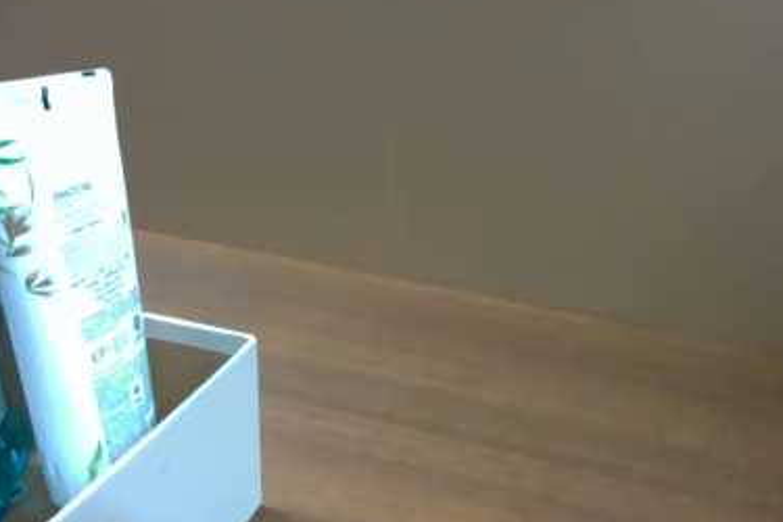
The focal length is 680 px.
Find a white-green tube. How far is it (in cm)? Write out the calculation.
Location: (38, 120)
Edges: (1, 297), (135, 279)
Size in the image = √((135 − 1)² + (297 − 279)²) = 135 px
Real size ≈ 5.1 cm
Depth = focal length × real size ÷ size in the image = 680 × 5.1 ÷ 135 = 25.7 cm
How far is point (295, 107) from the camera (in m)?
0.601
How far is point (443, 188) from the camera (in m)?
0.606
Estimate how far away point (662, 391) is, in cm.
51.9
